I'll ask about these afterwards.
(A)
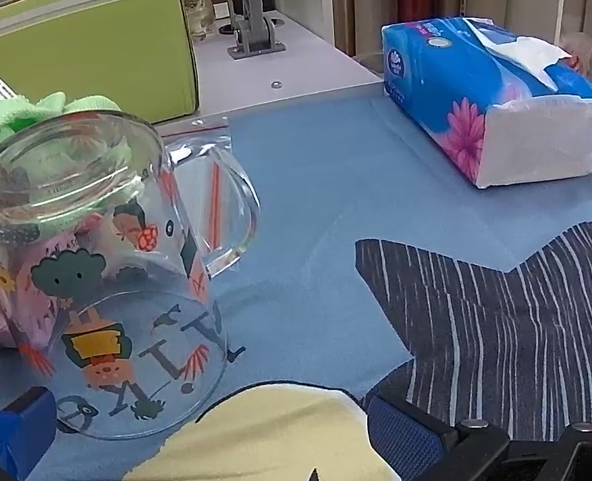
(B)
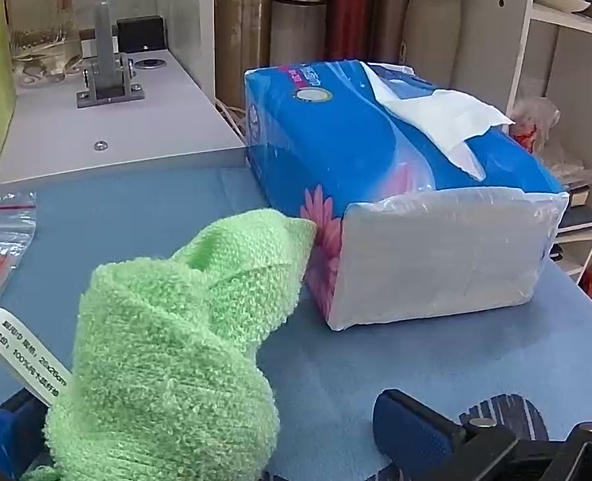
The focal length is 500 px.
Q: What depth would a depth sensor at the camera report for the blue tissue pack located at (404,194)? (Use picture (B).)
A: Around 156 mm.
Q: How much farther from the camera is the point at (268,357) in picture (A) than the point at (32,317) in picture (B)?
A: 30 mm.
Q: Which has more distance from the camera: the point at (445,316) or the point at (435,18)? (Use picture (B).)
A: The point at (435,18).
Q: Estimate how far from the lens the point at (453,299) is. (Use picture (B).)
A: Around 188 mm.
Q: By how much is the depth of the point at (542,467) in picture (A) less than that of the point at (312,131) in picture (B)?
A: 112 mm.
